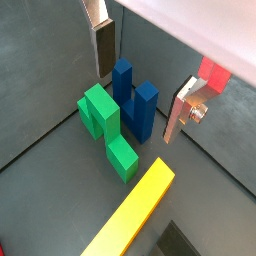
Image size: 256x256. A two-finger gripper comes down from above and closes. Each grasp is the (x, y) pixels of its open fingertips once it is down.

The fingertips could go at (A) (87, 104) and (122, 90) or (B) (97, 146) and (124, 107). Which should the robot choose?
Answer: B

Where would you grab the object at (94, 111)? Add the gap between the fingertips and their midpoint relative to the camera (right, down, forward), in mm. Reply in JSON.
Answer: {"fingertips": [[84, 129], [119, 102]], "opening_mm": 77, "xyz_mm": [-40, -19, 286]}

